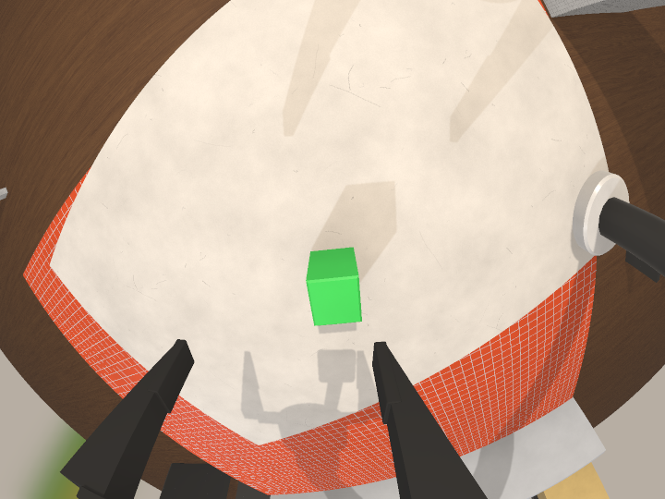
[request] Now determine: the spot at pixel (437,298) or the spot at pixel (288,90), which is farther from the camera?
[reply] The spot at pixel (437,298).
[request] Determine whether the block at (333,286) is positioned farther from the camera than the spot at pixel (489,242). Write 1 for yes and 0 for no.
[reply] 0
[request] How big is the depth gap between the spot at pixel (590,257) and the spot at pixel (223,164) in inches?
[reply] 1.4 inches.
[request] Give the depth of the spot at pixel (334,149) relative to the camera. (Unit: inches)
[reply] 7.5 inches.
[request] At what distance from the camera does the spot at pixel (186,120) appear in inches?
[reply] 7.0 inches.
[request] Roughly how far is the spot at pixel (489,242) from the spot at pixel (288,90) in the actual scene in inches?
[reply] 8.0 inches.
